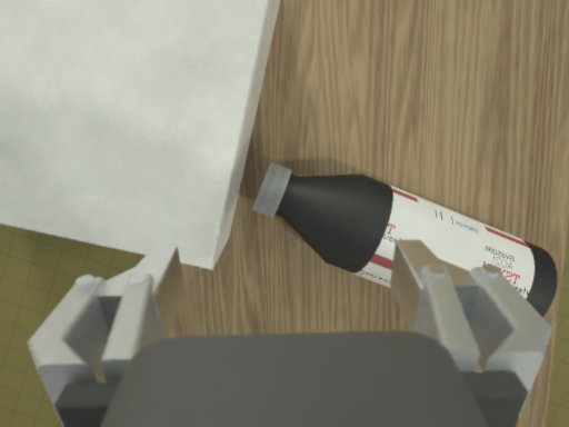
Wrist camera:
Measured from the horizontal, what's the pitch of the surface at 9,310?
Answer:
0 deg.
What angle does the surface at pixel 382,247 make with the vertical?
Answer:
83 deg.
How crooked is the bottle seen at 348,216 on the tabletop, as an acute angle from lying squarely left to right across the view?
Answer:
22 deg.
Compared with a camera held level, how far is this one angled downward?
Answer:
79 deg.
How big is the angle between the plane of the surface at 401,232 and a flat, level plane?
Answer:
15 deg.
